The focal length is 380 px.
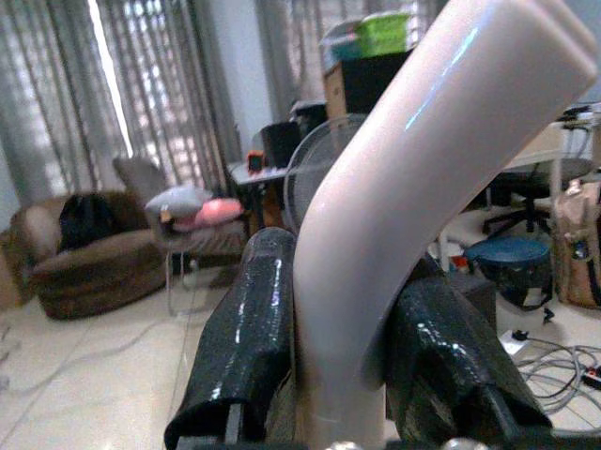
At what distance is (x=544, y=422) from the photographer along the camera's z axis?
2.27 inches

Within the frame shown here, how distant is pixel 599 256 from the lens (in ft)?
3.94

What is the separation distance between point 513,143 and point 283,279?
0.04m

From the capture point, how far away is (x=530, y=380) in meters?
1.02

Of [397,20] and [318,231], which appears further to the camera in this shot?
[397,20]

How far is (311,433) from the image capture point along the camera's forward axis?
3.11 inches

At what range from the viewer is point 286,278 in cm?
6.9

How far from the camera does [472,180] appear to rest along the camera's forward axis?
63 millimetres

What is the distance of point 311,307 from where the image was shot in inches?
2.68

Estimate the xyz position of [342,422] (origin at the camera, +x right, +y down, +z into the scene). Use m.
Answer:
(0.008, 0.041, 0.076)

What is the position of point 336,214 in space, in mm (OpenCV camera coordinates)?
(6, -1, 65)

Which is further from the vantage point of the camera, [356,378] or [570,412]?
[570,412]

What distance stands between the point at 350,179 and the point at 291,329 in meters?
0.03

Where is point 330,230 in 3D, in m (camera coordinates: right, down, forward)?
(0.005, 0.002, 0.066)

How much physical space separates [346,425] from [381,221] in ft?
0.14

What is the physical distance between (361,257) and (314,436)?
0.140ft

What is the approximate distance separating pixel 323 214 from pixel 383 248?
0.040 feet

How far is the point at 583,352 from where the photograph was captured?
1088 millimetres

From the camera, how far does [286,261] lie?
0.240ft

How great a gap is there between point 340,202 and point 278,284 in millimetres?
18
